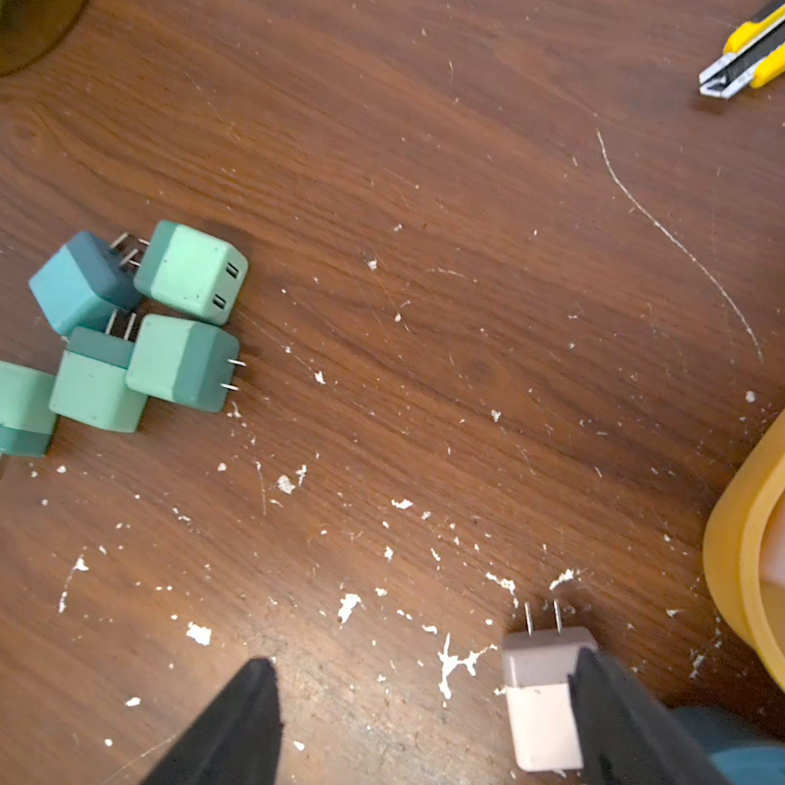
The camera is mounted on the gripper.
### Side of the loose pink plug @ (539,694) with respect to the end effector: left or right?
Hmm, right.

### Robot, how far forward along the tool axis is the loose pink plug @ (539,694) from your fingertips? Roughly is fine.
7 cm ahead.

